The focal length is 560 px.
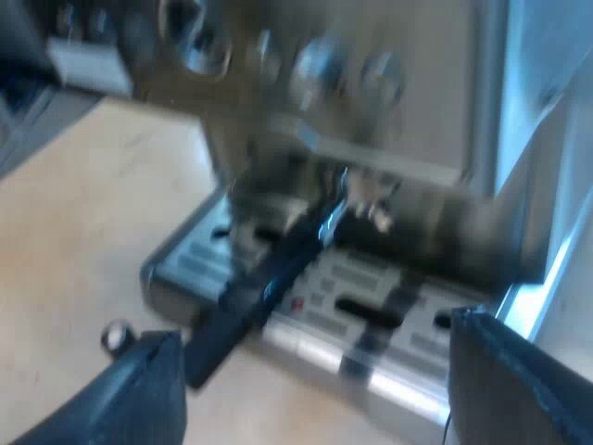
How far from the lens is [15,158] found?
2250 mm

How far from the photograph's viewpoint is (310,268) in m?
0.474

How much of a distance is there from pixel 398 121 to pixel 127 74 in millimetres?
178

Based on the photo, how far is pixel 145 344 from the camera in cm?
10.5

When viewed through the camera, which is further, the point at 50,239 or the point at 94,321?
the point at 50,239

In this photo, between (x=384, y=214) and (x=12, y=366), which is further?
(x=12, y=366)

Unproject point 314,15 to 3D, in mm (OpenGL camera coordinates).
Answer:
(4, 88, -230)

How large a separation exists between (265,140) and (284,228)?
0.214m

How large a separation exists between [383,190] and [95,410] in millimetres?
292

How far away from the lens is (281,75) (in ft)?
0.866

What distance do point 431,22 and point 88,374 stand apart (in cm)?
44.0

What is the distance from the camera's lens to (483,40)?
0.644 feet

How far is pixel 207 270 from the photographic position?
0.493m

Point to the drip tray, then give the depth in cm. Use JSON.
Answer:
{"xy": [371, 324], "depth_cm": 42.4}

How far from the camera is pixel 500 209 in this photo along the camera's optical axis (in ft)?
1.302

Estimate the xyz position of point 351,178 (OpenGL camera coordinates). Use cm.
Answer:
(2.9, 3.4, -35.4)

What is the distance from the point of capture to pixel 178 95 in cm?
32.2

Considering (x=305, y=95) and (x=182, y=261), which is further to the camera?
(x=182, y=261)
